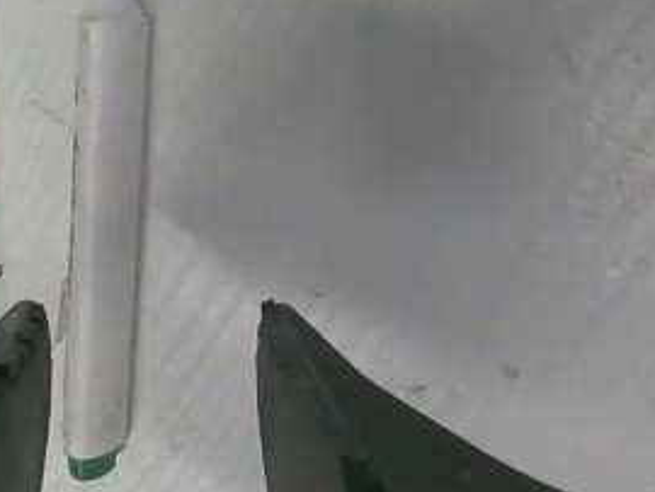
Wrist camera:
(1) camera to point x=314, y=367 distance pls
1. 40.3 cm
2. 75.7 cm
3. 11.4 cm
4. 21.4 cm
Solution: 3.
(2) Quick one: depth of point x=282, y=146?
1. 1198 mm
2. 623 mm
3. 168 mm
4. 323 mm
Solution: 3.
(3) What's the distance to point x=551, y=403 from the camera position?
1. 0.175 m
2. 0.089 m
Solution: 1.
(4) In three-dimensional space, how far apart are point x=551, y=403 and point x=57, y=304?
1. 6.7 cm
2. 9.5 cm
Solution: 2.
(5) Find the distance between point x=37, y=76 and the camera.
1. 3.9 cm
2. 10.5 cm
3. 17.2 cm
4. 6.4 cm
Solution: 3.
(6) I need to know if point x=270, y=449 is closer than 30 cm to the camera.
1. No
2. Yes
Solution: 2.
